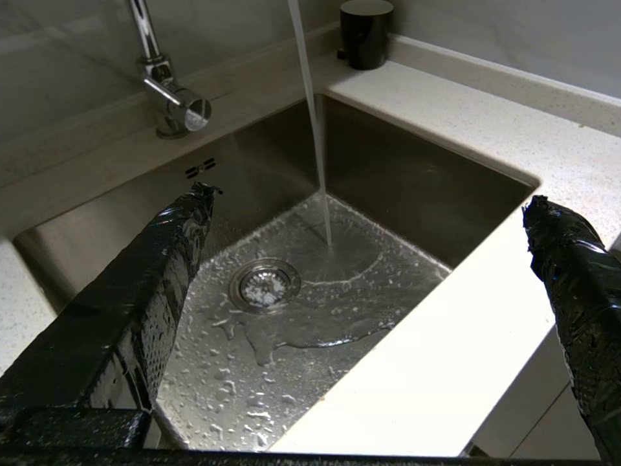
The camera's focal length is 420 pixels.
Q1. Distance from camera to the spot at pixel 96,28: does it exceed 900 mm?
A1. no

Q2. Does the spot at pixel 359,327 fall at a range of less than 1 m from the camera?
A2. yes

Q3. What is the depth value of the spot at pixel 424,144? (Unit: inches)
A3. Roughly 24.4 in from the viewpoint.

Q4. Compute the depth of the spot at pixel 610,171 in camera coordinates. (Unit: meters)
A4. Its depth is about 0.517 m.

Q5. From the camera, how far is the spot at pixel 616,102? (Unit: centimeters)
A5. The spot at pixel 616,102 sits about 55.8 cm away.

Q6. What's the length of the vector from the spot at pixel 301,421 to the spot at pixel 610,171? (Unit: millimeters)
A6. About 483 mm.

